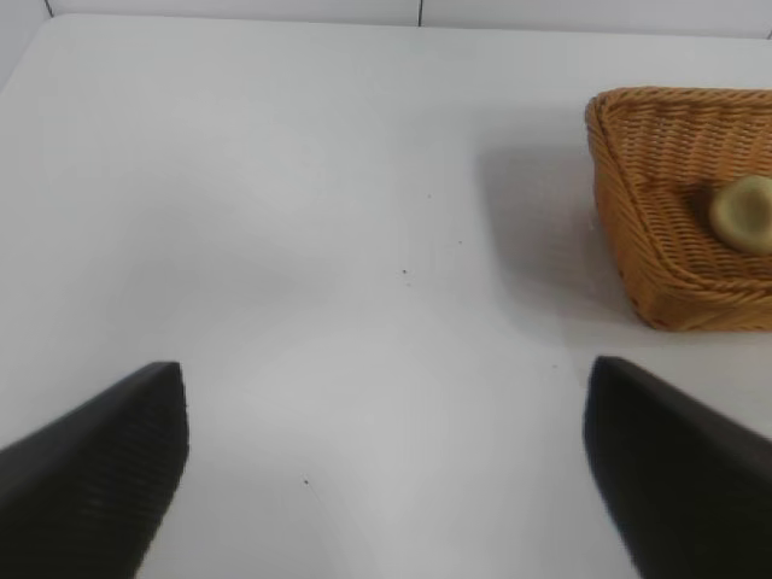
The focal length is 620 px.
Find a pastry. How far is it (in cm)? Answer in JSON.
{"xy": [742, 215], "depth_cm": 46.2}
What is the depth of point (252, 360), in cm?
40.6
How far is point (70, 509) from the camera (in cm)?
8.2
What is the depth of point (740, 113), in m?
0.48
